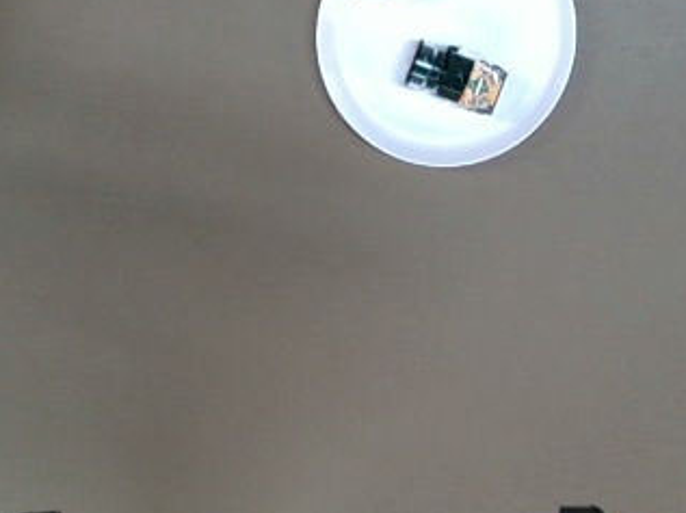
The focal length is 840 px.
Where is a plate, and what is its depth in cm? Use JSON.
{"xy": [498, 1], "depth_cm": 59.9}
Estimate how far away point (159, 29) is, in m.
0.623
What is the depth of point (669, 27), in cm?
60.3
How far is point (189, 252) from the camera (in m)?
0.658
